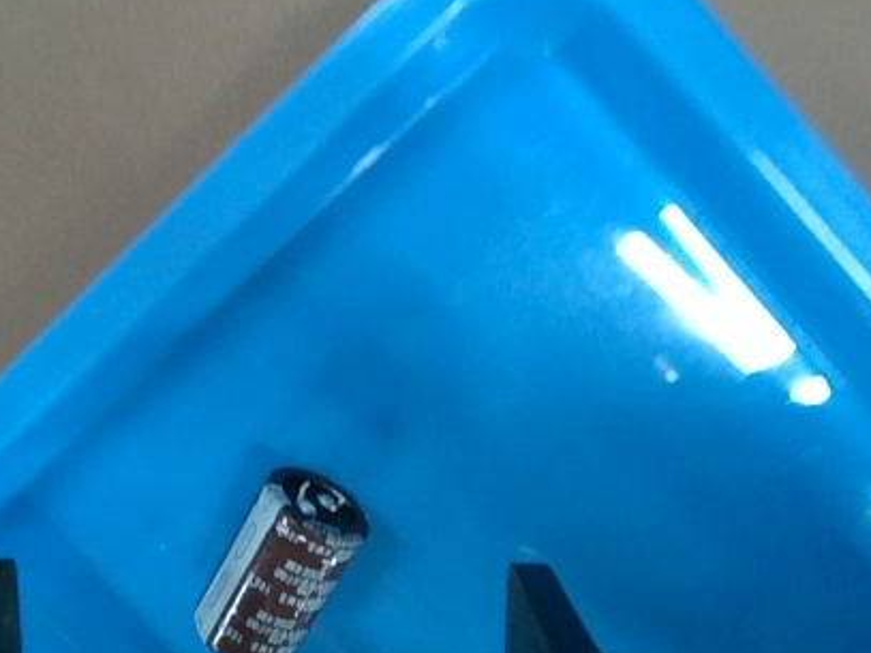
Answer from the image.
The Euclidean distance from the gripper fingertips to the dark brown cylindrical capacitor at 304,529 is 4 cm.
